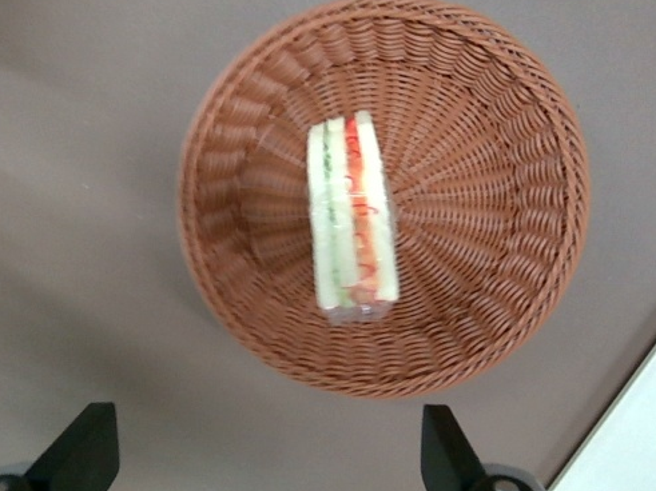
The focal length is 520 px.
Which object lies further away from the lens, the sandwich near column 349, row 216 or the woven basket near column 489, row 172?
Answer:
The woven basket.
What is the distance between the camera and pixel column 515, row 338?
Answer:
387 mm.
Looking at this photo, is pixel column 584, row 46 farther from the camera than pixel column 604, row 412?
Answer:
No.
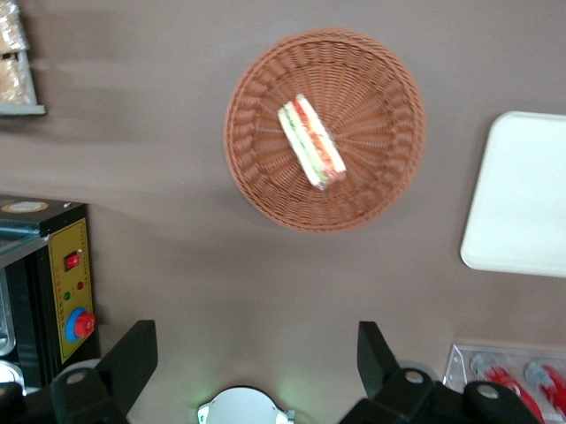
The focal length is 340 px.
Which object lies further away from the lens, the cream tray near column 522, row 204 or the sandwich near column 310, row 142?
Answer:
The cream tray.
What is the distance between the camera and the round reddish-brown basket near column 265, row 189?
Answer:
556 mm.
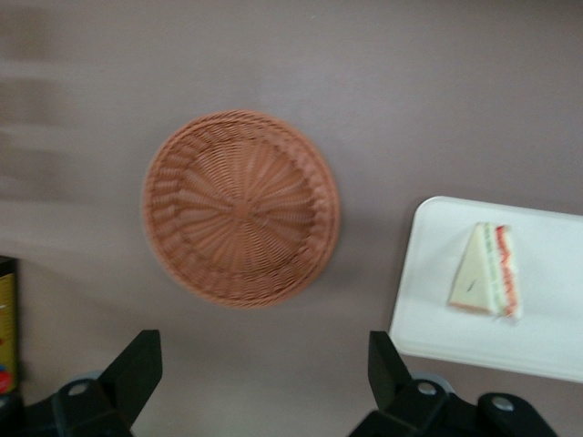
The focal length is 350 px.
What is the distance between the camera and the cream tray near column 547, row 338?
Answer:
569 mm.
